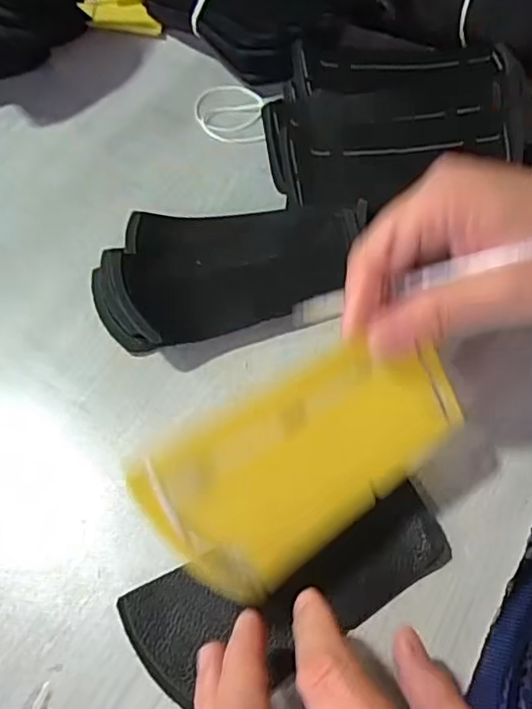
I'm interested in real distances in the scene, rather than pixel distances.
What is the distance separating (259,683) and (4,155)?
404mm

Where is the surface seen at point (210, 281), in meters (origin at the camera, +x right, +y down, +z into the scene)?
(-0.031, -0.039, 0.346)

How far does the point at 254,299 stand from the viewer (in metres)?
0.333

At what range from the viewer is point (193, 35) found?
1.634ft

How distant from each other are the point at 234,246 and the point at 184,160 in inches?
4.03

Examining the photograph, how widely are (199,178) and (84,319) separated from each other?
0.441ft

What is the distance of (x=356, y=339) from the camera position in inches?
9.84

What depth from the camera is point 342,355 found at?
0.821ft

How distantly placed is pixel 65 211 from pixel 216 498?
0.256 m

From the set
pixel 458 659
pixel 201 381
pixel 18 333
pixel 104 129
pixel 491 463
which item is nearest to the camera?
pixel 458 659

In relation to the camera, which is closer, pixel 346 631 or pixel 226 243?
pixel 346 631

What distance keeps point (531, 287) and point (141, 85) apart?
1.197 ft

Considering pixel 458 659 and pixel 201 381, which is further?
pixel 201 381

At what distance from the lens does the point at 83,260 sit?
376 mm

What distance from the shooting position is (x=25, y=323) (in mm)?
352

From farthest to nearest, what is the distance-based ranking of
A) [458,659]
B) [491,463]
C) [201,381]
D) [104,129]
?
[104,129] → [201,381] → [491,463] → [458,659]

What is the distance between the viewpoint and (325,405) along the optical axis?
0.819 feet

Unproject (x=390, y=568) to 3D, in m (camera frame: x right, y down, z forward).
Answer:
(0.057, 0.098, 0.245)

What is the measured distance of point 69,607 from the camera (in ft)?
0.807

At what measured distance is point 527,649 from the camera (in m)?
0.334

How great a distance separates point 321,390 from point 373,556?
0.080 m

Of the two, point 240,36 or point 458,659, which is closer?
point 458,659

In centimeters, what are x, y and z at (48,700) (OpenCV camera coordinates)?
(-9.2, 14.6, 22.3)
